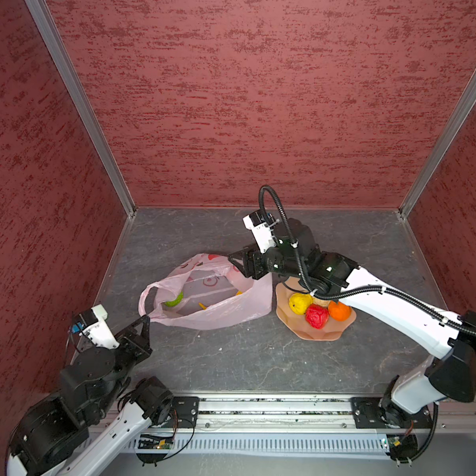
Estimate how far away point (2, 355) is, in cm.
63.9
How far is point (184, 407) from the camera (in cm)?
75.5
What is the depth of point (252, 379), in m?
0.813
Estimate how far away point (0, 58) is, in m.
0.633
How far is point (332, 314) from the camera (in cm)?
87.0
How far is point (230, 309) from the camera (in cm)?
76.8
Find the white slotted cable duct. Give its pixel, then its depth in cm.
(255, 446), 71.5 cm
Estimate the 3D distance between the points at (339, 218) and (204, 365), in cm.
77.8
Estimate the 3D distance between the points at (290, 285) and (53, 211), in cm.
74.1
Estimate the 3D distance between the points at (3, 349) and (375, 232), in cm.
120.3
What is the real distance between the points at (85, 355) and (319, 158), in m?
0.936
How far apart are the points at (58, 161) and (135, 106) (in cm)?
29.1
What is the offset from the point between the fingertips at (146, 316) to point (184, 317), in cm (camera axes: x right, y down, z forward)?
6.7, 2.3, 7.5
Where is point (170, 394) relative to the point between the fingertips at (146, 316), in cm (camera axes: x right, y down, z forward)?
4.5, 19.1, 3.0
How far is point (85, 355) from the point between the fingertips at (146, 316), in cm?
20.0
